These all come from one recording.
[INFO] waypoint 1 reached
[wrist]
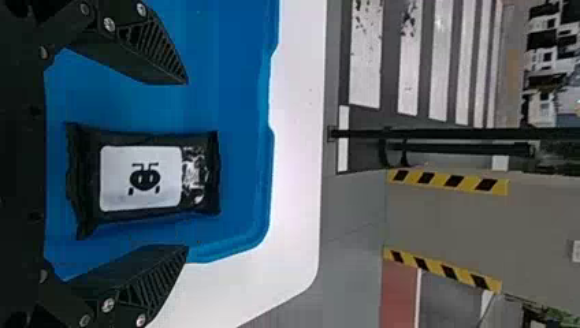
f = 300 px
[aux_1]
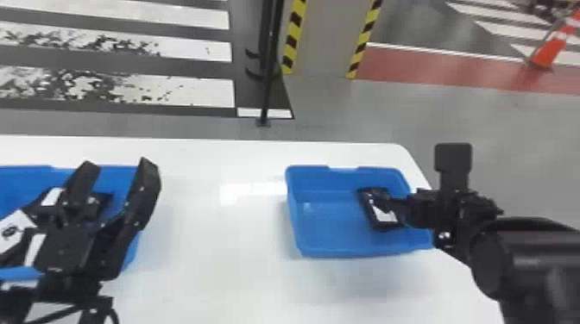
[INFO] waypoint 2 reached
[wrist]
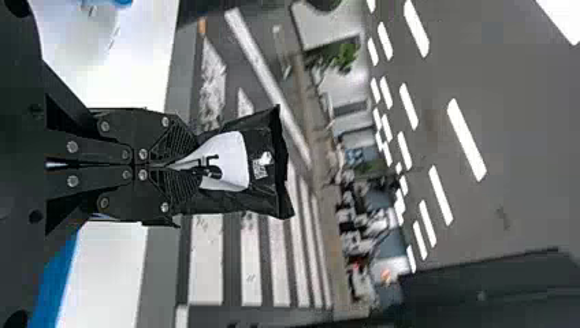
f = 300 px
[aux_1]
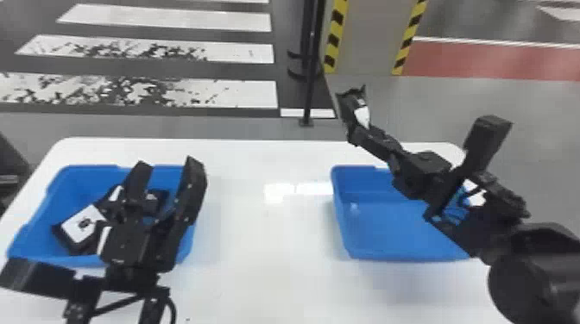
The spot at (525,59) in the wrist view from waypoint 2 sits 259.9 cm from the camera.
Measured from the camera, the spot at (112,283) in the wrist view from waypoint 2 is 39.7 cm away.
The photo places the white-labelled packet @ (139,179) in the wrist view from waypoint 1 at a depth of 25.1 cm.
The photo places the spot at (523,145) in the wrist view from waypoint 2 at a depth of 285.7 cm.
